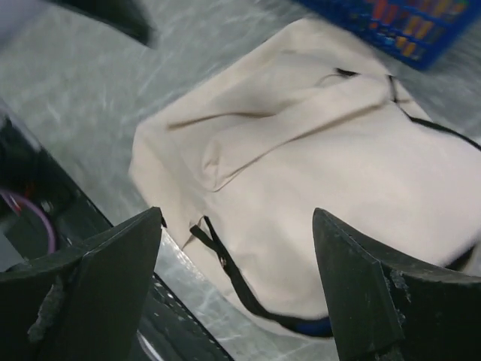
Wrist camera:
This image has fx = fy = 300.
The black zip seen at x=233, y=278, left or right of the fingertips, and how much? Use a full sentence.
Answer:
The left/right displacement of the black zip seen at x=233, y=278 relative to the tool tip is 0.3 inches to the left.
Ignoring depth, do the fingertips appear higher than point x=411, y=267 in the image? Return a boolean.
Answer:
True.
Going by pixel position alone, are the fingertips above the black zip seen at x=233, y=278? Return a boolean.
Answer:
True.
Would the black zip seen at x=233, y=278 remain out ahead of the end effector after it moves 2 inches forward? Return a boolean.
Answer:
False
